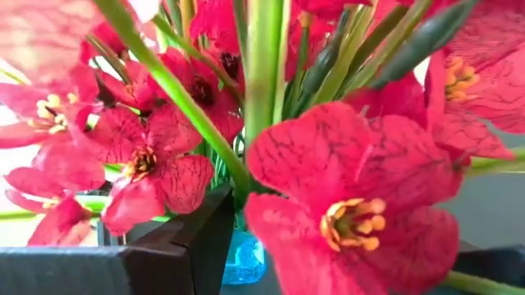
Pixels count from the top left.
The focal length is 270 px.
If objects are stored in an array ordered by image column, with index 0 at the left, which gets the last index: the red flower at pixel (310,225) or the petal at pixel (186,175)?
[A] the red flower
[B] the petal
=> A
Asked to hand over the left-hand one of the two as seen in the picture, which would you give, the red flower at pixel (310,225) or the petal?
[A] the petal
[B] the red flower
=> A
